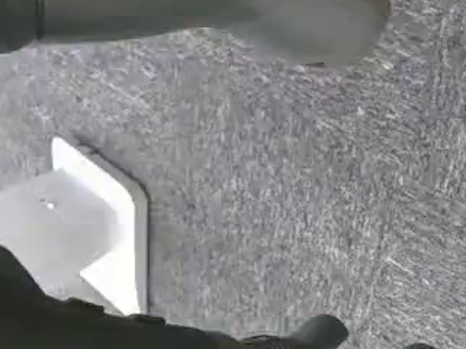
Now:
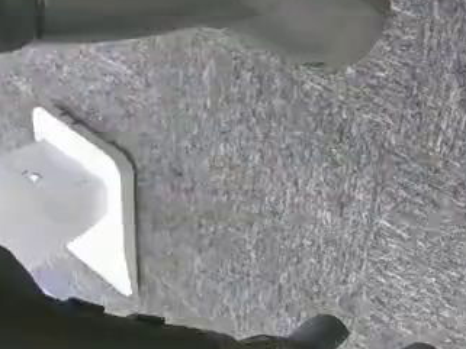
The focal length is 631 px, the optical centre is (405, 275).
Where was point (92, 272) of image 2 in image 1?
[103, 299]
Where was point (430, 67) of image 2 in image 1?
[438, 111]
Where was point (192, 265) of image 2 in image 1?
[201, 295]
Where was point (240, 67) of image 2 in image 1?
[254, 105]
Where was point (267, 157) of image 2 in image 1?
[278, 192]
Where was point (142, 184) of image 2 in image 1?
[155, 214]
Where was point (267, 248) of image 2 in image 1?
[275, 281]
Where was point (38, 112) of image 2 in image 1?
[57, 141]
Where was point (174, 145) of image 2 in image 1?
[188, 178]
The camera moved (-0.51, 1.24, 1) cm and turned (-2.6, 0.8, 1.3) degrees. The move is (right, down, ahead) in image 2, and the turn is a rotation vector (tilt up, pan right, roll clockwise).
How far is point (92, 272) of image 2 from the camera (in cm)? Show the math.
In image 1: (103, 299)
Lens distortion: small
With the camera's turn undone = (103, 299) rotated by (2.6, -0.8, -1.3) degrees = (93, 277)
Disparity in y = 277 − 272 = 5 px, too small to triangulate
Estimated depth ≈ 140.6 cm
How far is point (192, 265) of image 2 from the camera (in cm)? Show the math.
In image 1: (201, 295)
Lens distortion: small
With the camera's turn undone = (201, 295) rotated by (2.6, -0.8, -1.3) degrees = (192, 271)
Disparity in y = 271 − 265 = 6 px, too small to triangulate
Estimated depth ≈ 116.4 cm
